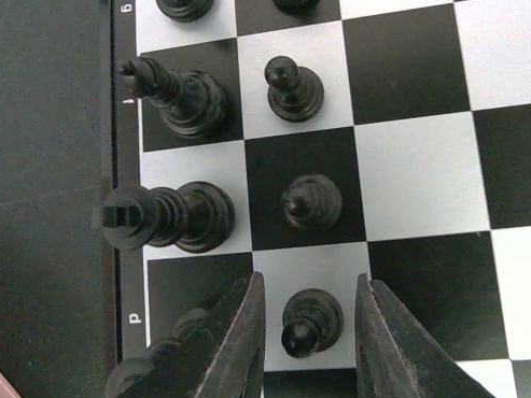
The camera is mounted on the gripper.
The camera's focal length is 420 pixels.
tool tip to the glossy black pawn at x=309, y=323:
0.9 inches
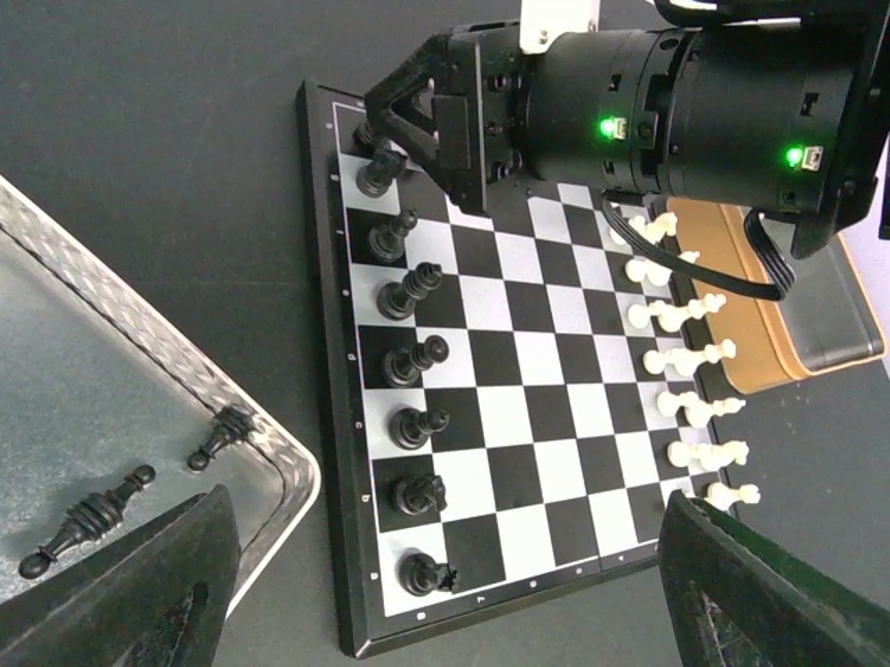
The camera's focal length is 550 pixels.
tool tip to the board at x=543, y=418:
8.3 inches
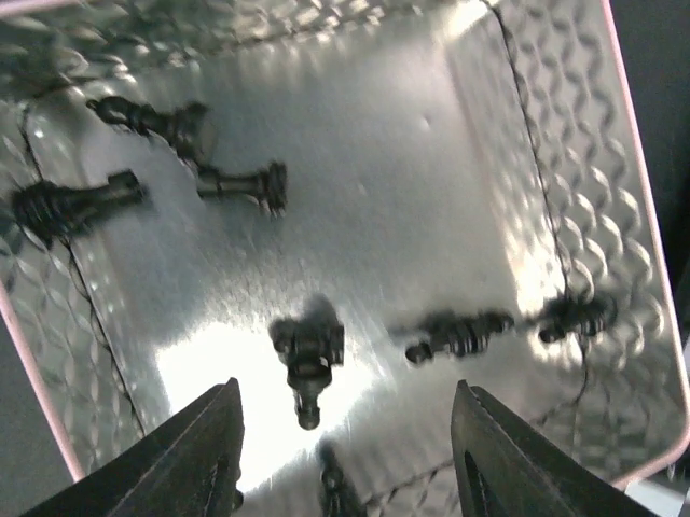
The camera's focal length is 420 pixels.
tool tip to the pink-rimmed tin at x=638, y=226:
4.3 inches
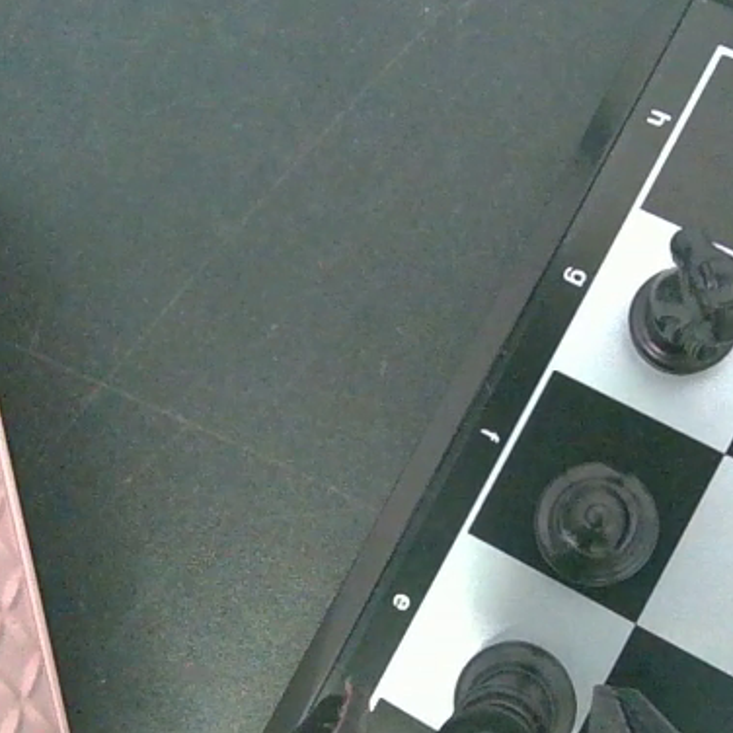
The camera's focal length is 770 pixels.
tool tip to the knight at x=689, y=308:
2.6 inches
